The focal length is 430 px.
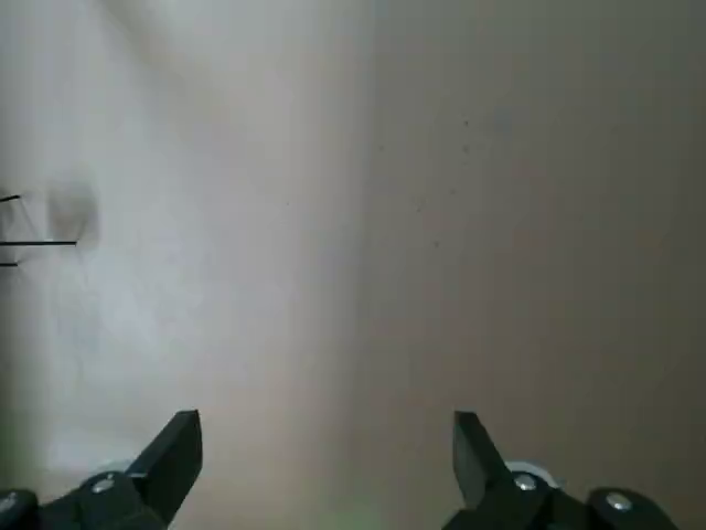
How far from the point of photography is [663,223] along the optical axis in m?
0.580

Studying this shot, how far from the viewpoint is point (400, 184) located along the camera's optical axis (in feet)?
1.986

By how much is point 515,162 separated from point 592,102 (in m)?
0.125

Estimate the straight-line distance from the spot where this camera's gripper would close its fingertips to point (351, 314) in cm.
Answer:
48.4

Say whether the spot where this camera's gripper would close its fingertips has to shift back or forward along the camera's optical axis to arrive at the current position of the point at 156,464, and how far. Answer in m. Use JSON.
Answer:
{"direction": "back", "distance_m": 0.048}

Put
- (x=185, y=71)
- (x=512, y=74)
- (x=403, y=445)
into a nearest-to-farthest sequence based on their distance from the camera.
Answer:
(x=512, y=74) < (x=185, y=71) < (x=403, y=445)

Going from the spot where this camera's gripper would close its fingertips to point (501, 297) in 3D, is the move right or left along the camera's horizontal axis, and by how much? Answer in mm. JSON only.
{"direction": "right", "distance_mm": 220}

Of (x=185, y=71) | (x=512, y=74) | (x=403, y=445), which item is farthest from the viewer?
(x=403, y=445)

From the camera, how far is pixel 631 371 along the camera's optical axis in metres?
0.612

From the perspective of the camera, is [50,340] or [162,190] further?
[50,340]

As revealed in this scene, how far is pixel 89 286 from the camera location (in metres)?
0.671

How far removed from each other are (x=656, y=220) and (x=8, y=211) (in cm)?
96.2

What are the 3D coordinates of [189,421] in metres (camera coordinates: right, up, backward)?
(-0.053, -0.049, -0.135)

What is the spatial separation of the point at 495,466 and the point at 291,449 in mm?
637

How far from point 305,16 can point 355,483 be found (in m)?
0.699

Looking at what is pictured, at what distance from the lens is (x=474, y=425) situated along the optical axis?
124mm

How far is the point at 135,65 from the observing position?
2.017ft

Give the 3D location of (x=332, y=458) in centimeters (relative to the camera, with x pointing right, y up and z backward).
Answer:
(-3.5, -30.4, -67.5)

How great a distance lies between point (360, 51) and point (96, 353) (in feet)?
2.032

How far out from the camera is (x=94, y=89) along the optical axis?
0.625m

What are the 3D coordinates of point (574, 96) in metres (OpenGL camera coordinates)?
(0.294, 0.228, -0.568)

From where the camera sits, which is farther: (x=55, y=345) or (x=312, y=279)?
(x=55, y=345)

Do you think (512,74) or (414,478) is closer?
(512,74)

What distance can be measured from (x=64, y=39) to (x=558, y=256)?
2.555 ft

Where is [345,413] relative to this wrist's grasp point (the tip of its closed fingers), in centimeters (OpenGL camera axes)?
(-0.5, -17.3, -50.6)

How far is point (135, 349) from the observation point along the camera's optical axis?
68.0cm

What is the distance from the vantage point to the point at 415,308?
629 mm
